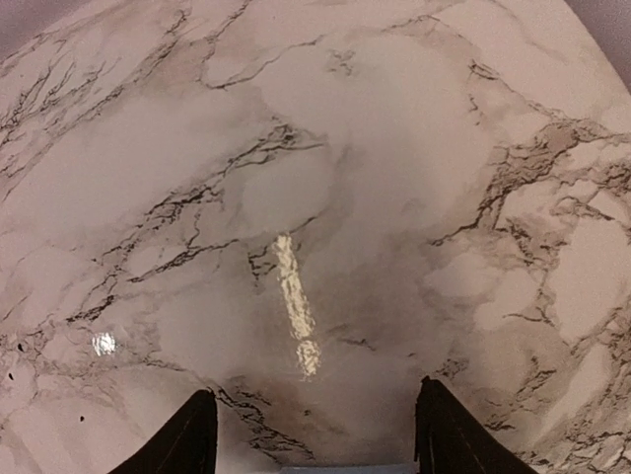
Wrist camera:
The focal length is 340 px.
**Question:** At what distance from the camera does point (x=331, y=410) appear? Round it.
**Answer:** 10 cm

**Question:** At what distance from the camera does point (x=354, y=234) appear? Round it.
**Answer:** 11 cm

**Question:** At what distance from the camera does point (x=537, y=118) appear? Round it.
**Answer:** 11 cm

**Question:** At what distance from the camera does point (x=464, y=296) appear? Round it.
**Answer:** 10 cm

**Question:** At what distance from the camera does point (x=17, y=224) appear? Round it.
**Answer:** 14 cm

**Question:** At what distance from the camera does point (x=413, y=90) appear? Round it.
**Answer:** 12 cm

